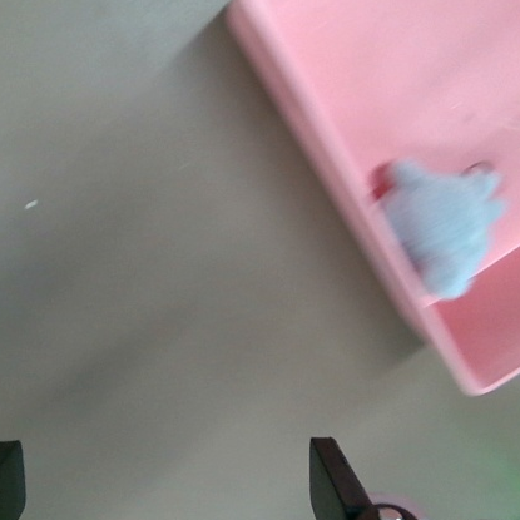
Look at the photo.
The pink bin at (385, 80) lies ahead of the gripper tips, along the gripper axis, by 20.6 cm.
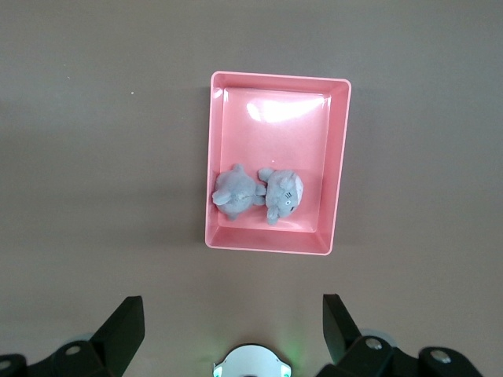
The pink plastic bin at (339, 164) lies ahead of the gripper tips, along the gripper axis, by 38.9 cm.
